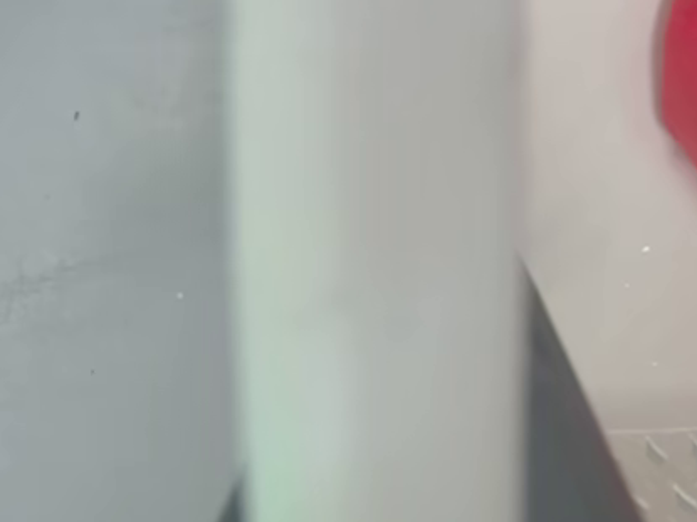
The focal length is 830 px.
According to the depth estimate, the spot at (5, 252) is 24 centimetres from the camera.
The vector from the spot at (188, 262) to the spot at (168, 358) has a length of 3 centimetres.
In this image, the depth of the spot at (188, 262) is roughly 24 centimetres.
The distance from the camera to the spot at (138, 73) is 23 centimetres.
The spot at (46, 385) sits 25 centimetres from the camera.
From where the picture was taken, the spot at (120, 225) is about 24 centimetres away.
